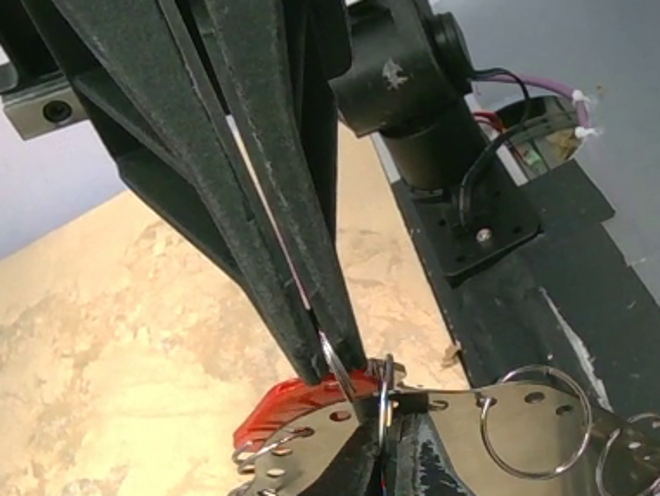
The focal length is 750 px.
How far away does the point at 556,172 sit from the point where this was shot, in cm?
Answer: 48.9 cm
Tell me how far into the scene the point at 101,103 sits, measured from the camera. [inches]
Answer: 6.1 in
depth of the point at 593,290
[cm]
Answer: 41.1 cm
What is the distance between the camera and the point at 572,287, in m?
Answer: 0.420 m
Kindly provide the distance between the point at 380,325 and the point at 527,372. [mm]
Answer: 118 mm
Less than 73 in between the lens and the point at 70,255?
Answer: yes
